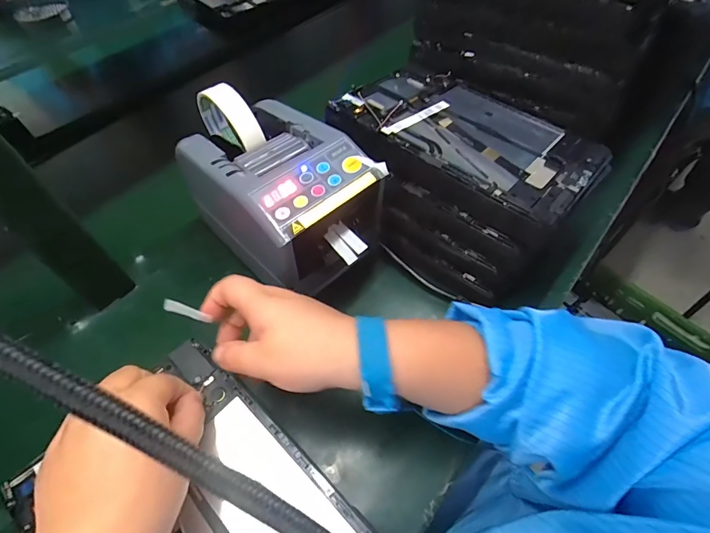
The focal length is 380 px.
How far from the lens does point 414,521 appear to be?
27.1cm

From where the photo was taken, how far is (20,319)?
0.477m

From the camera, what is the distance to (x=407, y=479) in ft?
0.944

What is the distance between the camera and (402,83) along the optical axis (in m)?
0.425

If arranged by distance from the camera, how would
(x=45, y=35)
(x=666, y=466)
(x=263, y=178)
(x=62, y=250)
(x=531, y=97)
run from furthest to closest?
1. (x=45, y=35)
2. (x=531, y=97)
3. (x=62, y=250)
4. (x=263, y=178)
5. (x=666, y=466)

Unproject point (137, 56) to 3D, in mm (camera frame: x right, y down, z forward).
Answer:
(-639, -617, 1120)

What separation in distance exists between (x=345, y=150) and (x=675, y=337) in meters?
1.077

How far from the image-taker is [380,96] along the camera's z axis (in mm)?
397

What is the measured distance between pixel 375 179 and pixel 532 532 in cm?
26.8

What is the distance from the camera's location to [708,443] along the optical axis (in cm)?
19.0

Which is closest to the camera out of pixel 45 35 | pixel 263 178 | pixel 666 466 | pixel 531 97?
pixel 666 466

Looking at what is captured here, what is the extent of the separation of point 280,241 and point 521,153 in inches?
9.44

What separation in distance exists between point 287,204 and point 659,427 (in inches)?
10.34

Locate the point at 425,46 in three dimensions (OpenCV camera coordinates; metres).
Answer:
(0.087, -0.270, 0.467)

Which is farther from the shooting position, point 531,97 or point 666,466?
point 531,97

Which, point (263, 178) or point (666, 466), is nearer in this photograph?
point (666, 466)

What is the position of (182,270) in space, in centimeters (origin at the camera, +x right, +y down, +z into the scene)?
(-18.8, 0.4, 41.7)

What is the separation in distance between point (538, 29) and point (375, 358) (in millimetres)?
386

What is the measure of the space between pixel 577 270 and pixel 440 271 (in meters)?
0.150

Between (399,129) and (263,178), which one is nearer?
(263,178)

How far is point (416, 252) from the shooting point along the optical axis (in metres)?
0.384

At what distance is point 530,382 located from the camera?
0.749ft

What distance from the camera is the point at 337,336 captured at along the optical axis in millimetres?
233
